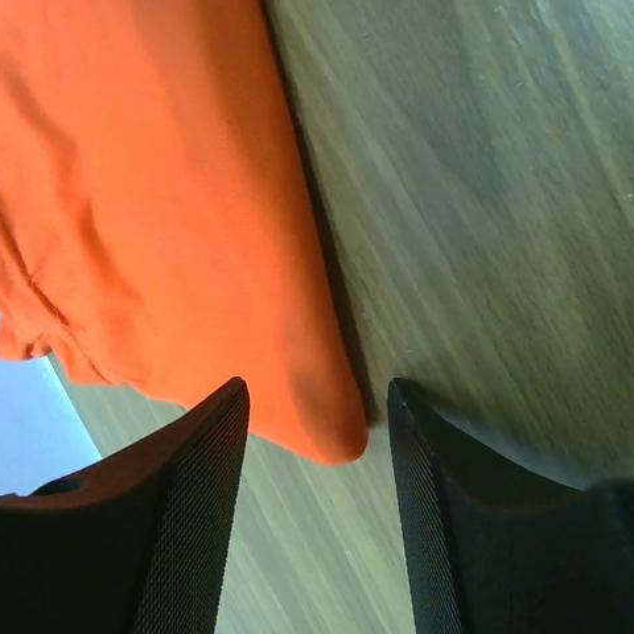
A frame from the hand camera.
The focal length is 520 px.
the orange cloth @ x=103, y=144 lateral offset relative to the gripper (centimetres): left 7.8
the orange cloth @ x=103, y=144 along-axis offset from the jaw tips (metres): 0.086
